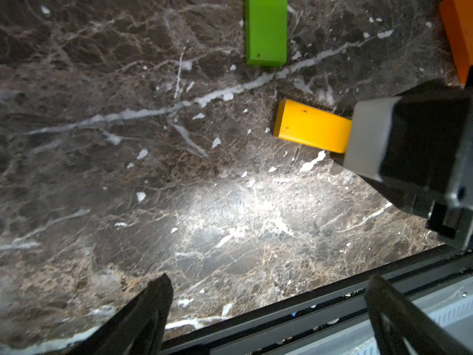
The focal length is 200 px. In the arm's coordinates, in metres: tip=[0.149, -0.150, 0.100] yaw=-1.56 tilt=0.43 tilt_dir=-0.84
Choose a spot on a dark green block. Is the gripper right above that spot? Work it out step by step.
Dark green block: pixel (267, 12)
Going straight down, the gripper lands at: (232, 213)
Gap right in the image: about 0.029 m
Gap up in the image: about 0.147 m
Image right, in the arm's axes = (cos(yaw), sin(yaw)) = (cos(-1.56), sin(-1.56)) = (0.011, -1.000)
Image up, in the arm's axes = (-sin(yaw), cos(yaw)) = (1.000, 0.011)
Move = gap right * image right + gap up * image up = 0.029 * (0.011, -1.000) + 0.147 * (1.000, 0.011) = (0.147, -0.027) m
Target = tip + move = (0.149, -0.150) + (0.147, -0.027) = (0.296, -0.177) m
Distance to move = sqrt(0.147^2 + (-0.027)^2) = 0.149 m
Lined up (within 0.02 m)? 0.149 >= 0.02, so no
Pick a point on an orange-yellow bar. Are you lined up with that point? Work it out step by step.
Orange-yellow bar: pixel (308, 126)
Going straight down, the gripper lands at: (232, 213)
Gap right in the image: about 0.063 m
Gap up in the image: about 0.071 m
Image right, in the arm's axes = (cos(yaw), sin(yaw)) = (cos(-1.56), sin(-1.56)) = (0.011, -1.000)
Image up, in the arm's axes = (-sin(yaw), cos(yaw)) = (1.000, 0.011)
Move = gap right * image right + gap up * image up = 0.063 * (0.011, -1.000) + 0.071 * (1.000, 0.011) = (0.072, -0.062) m
Target = tip + move = (0.149, -0.150) + (0.072, -0.062) = (0.221, -0.212) m
Distance to move = sqrt(0.072^2 + (-0.062)^2) = 0.095 m
Lined up (within 0.02 m)? 0.095 >= 0.02, so no
